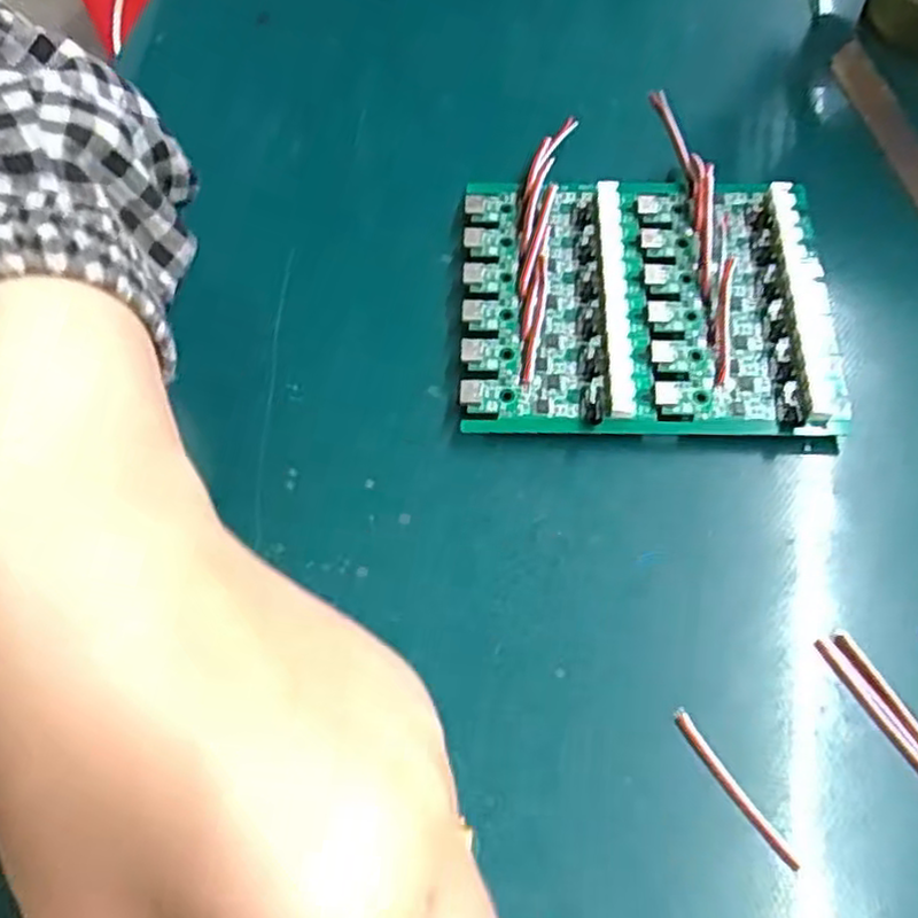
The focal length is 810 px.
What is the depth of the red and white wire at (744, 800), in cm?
21.8
